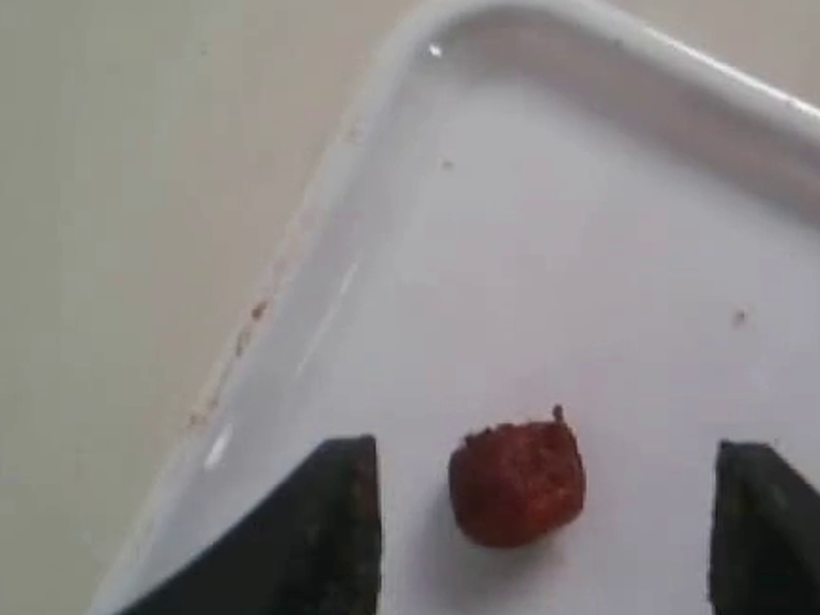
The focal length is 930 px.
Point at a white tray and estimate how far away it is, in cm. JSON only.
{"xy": [566, 211], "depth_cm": 19.1}
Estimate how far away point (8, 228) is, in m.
0.210
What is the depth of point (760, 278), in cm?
18.5
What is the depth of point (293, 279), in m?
0.193
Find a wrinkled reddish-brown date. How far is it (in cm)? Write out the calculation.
Location: (515, 473)
Edge pixels: (452, 503), (581, 462)
Size in the image = √((581 - 452)² + (503 - 462)²) = 135 px
Real size ≈ 2.5 cm
Depth = focal length · real size / size in the image = 930 · 2.5 / 135 = 17.2 cm
